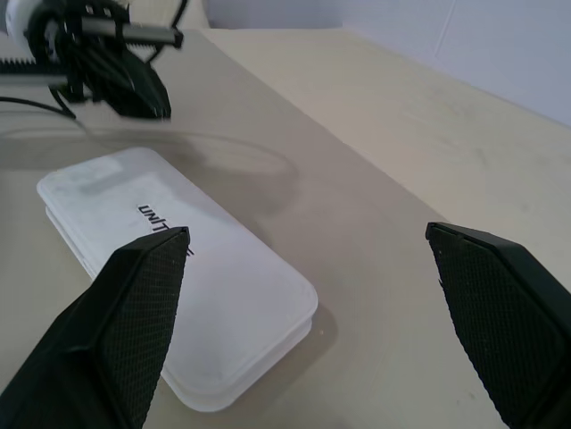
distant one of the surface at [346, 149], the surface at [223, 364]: the surface at [346, 149]
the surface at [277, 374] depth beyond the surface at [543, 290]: 12.7 cm
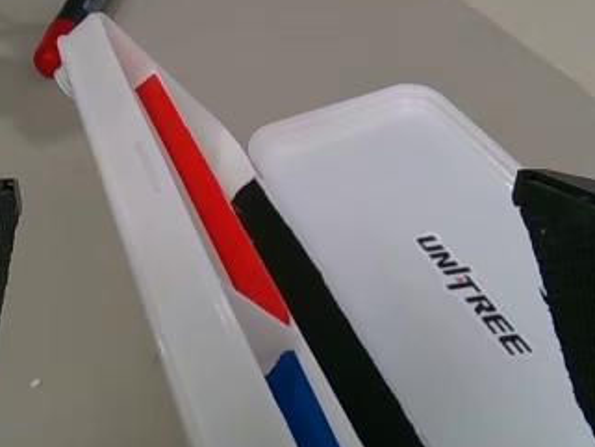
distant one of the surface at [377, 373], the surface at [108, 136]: the surface at [377, 373]
